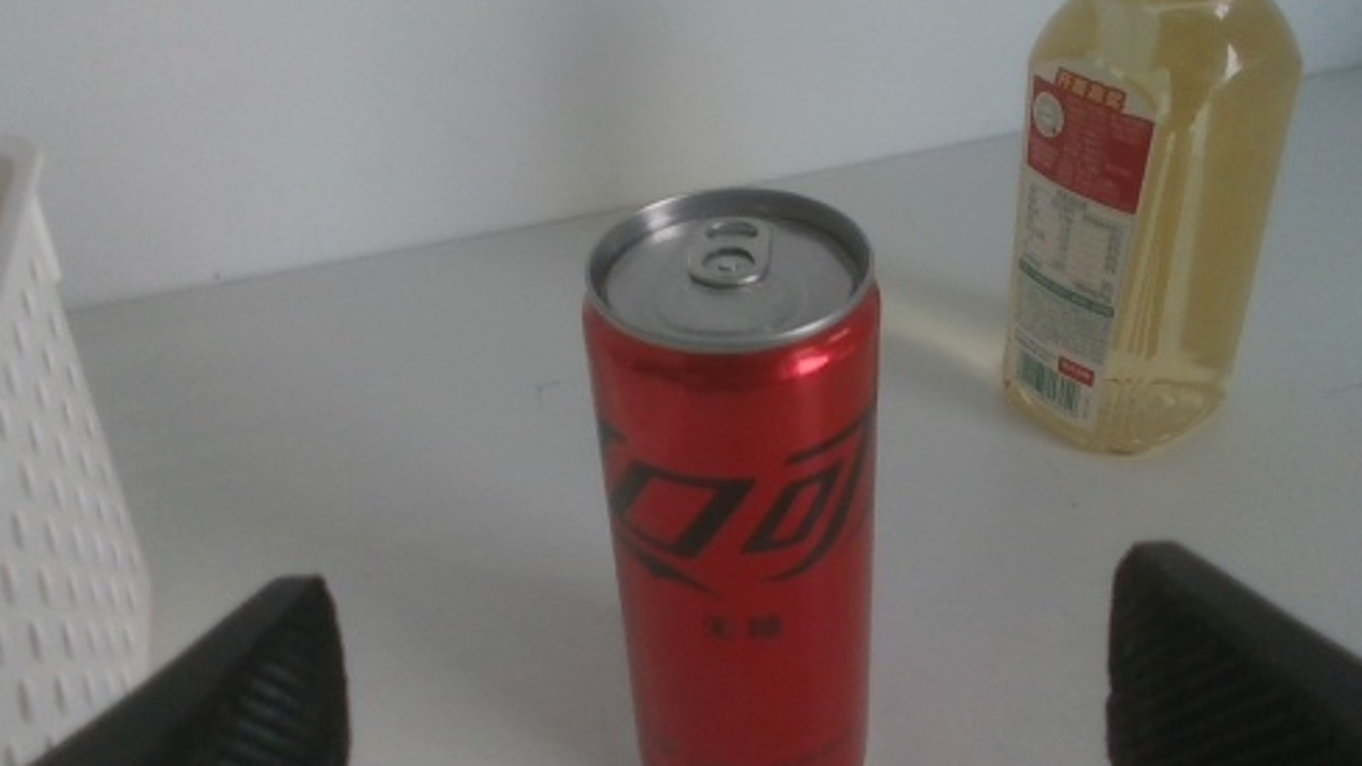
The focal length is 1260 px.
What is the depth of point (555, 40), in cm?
49.8
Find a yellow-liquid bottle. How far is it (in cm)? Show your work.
Pixel: (1168, 54)
Endpoints: (1028, 125), (1280, 148)
Size in pixels = √((1280 − 1028)² + (148 − 125)²) = 253 px
Physical size ≈ 7.0 cm
Distance = focal length × physical size / size in pixels = 1260 × 7.0 / 253 = 34.9 cm
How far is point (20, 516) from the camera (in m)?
0.257
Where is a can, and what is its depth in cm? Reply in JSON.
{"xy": [733, 291], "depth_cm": 22.4}
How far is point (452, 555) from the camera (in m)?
0.387
